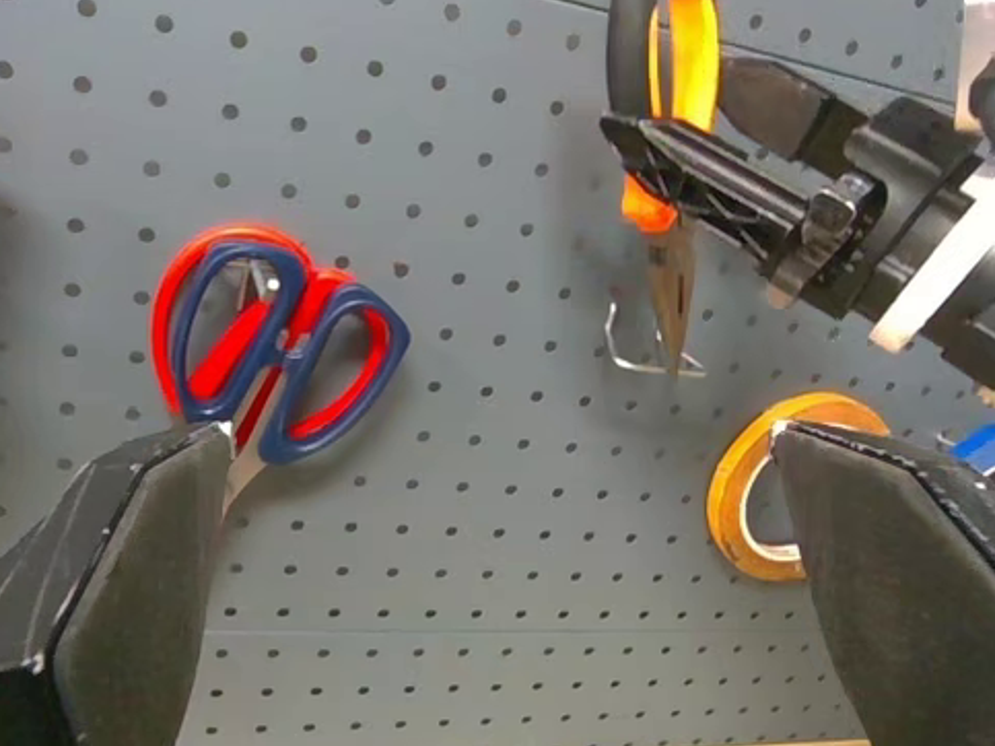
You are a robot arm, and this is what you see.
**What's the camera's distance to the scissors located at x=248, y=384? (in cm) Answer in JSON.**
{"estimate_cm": 31.2}

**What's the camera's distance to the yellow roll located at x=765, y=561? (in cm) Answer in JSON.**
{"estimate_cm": 43.4}

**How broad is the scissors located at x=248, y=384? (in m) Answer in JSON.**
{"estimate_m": 0.087}

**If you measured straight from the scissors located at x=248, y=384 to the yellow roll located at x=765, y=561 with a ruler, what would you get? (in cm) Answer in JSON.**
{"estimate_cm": 28.9}

